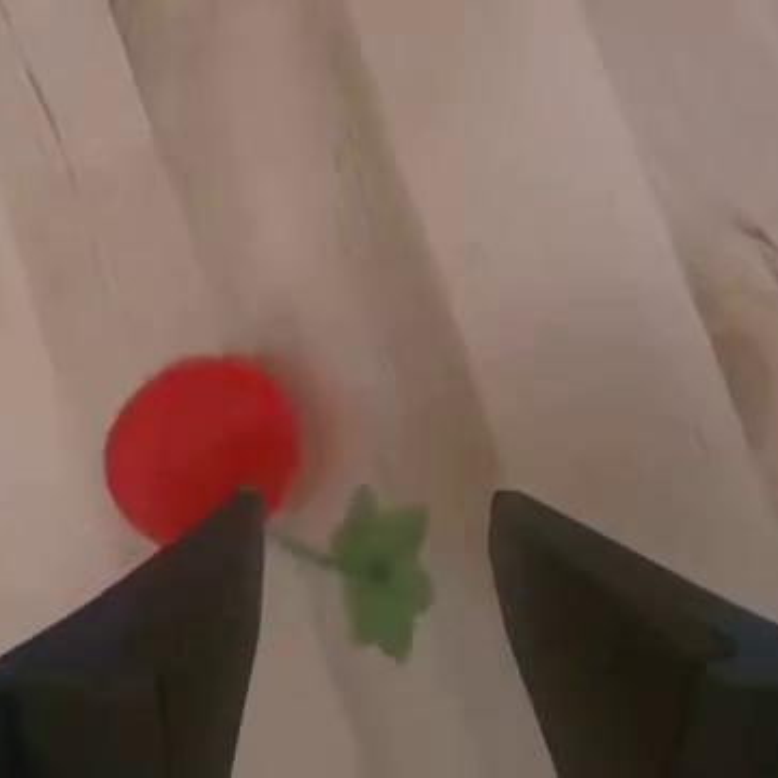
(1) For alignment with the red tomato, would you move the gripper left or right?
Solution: left
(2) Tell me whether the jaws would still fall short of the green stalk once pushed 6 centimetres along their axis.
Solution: Nope
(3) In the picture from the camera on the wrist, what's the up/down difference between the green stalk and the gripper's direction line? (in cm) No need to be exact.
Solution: down: 3
